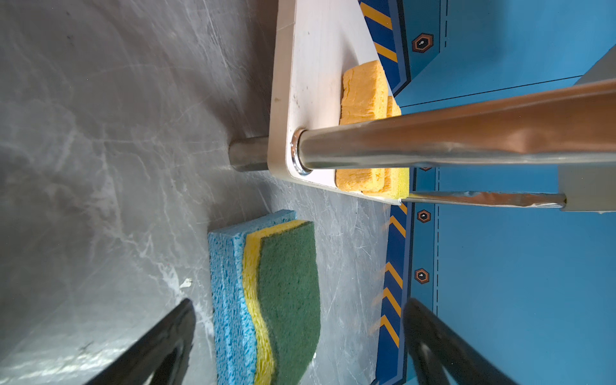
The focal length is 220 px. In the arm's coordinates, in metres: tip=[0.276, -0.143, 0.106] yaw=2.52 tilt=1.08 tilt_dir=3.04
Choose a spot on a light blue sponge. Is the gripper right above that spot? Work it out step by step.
Light blue sponge: at (234, 328)
Going straight down, the gripper lands at: (176, 270)
Error right in the picture ~ 0.030 m
Error up in the picture ~ -0.045 m
Picture right, in the arm's axes = (cos(yaw), sin(yaw)) = (cos(2.52), sin(2.52)) = (-0.813, 0.582)
Picture up, in the arm's axes = (-sin(yaw), cos(yaw)) = (-0.582, -0.813)
Move = error right * picture right + error up * picture up = 0.030 * (-0.813, 0.582) + (-0.045) * (-0.582, -0.813) = (0.002, 0.054) m
Goal = tip + move = (0.276, -0.143) + (0.002, 0.054) = (0.278, -0.089) m
Length of the move = sqrt(0.002**2 + 0.054**2) = 0.054 m
Lined up (within 0.02 m)? 0.054 >= 0.02, so no
